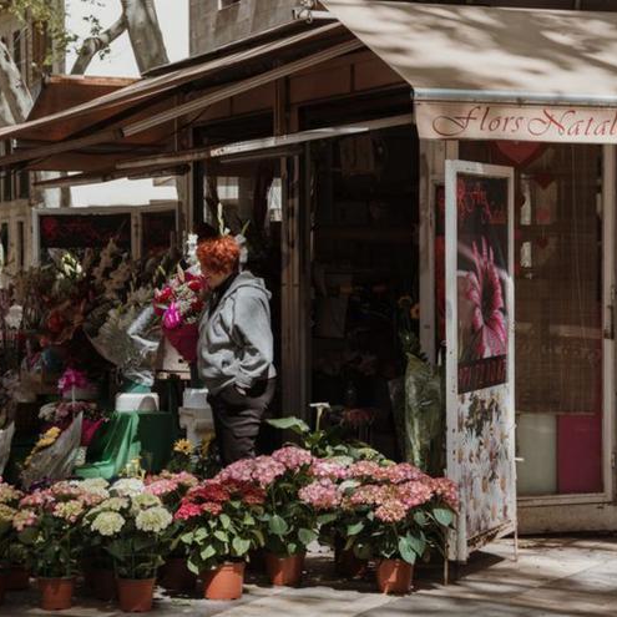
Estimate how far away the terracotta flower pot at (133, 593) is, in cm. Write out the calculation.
Edge pixels: (116, 594), (154, 594)
Real span ≈ 17.3 cm
Span in the image = 154 − 116 = 38 px
Focal length ≈ 1550 px
Depth = focal length × real span ÷ span in the image = 1550 × 17.3 ÷ 38 = 705.7 cm
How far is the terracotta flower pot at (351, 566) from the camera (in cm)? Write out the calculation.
Edge pixels: (334, 564), (368, 564)
Real span ≈ 17.3 cm
Span in the image = 368 − 334 = 34 px
Depth = focal length × real span ÷ span in the image = 1550 × 17.3 ÷ 34 = 788.7 cm
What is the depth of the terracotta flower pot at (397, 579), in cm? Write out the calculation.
Edge pixels: (376, 576), (413, 576)
Real span ≈ 17.7 cm
Span in the image = 413 − 376 = 37 px
Depth = focal length × real span ÷ span in the image = 1550 × 17.7 ÷ 37 = 741.5 cm
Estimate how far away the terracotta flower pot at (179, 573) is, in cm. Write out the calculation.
Edge pixels: (158, 578), (196, 578)
Real span ≈ 18.5 cm
Span in the image = 196 − 158 = 38 px
Depth = focal length × real span ÷ span in the image = 1550 × 18.5 ÷ 38 = 754.6 cm
